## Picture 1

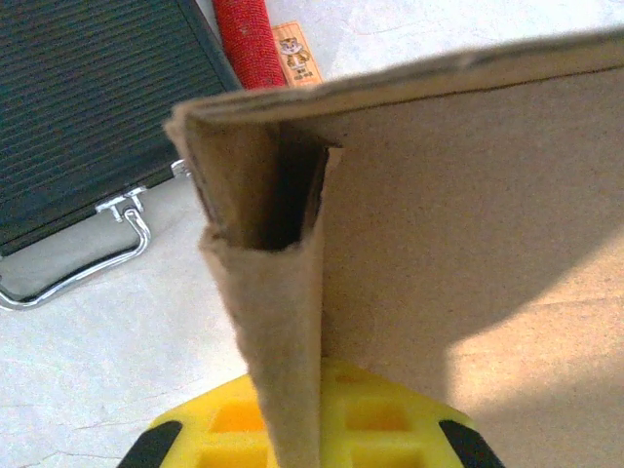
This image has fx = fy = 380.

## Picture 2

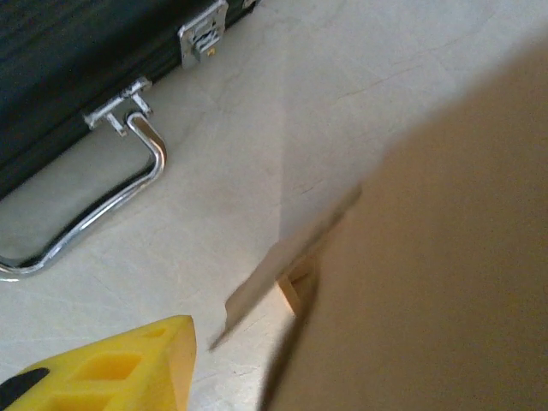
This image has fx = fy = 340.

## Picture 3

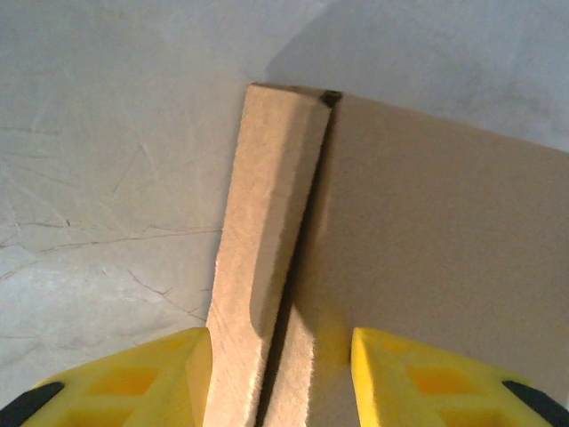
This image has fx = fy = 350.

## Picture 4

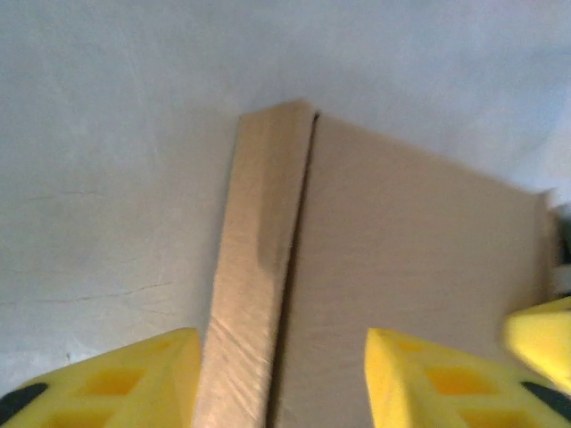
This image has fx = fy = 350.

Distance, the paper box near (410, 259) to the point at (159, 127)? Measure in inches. approximately 4.3 in
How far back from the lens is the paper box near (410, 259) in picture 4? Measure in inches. approximately 5.7 in
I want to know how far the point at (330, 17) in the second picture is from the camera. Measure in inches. approximately 8.2 in
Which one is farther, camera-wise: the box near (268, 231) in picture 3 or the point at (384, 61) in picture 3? the point at (384, 61) in picture 3
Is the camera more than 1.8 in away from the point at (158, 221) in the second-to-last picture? yes
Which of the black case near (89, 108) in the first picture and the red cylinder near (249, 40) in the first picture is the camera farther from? the red cylinder
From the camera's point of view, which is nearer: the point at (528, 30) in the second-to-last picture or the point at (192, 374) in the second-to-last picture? the point at (192, 374) in the second-to-last picture
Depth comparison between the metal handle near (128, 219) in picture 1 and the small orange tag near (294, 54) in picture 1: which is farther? the small orange tag
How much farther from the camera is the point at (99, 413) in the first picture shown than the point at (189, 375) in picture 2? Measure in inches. 7.0 in
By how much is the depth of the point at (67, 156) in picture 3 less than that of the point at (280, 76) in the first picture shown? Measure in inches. 7.7 in
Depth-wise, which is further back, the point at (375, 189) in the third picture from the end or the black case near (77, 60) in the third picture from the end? the point at (375, 189) in the third picture from the end
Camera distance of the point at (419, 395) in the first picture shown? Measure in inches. approximately 2.8 in
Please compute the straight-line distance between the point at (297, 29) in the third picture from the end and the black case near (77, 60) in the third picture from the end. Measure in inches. approximately 5.2 in
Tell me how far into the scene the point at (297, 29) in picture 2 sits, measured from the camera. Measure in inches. approximately 8.1 in
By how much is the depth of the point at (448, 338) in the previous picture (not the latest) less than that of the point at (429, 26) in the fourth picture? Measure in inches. 3.1 in
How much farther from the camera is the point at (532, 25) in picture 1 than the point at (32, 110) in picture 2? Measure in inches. 10.5 in
